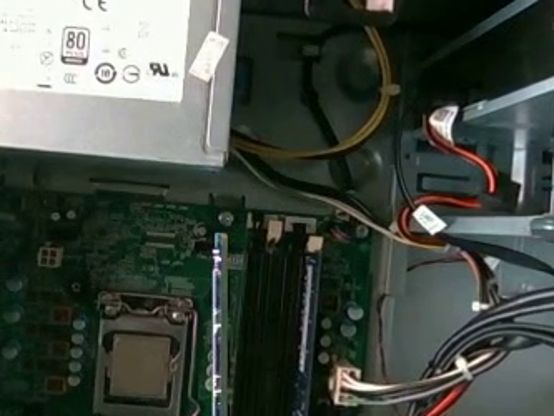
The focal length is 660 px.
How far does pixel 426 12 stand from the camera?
1.048 ft

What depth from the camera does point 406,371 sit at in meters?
0.381

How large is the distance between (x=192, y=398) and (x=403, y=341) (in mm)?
122

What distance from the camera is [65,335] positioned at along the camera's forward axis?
1.098ft

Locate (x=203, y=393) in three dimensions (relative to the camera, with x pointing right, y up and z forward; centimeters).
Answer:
(-3.9, -9.7, 34.4)

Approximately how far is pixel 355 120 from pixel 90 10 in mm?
198

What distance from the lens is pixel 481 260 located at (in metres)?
0.346

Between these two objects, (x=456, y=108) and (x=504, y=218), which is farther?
(x=456, y=108)

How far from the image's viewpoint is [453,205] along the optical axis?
0.312 meters

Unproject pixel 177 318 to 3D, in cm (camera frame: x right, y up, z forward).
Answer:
(-5.2, -5.8, 34.2)

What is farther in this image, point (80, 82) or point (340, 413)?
point (340, 413)

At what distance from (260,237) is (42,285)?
0.386ft

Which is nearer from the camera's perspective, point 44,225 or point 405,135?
point 44,225

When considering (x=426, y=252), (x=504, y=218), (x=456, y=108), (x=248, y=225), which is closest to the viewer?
(x=504, y=218)

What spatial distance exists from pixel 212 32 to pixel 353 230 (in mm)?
177

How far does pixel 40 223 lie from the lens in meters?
0.335

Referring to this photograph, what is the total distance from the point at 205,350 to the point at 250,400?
3.5 cm

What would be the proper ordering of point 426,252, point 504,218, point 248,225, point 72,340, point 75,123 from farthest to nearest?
point 426,252
point 248,225
point 72,340
point 504,218
point 75,123

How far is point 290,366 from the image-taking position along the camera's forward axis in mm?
345

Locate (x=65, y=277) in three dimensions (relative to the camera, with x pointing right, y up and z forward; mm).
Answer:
(-111, -36, 336)

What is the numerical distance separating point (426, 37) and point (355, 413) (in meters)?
0.202

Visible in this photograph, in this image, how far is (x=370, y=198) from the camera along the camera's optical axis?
1.221ft

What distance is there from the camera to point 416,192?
0.373 metres
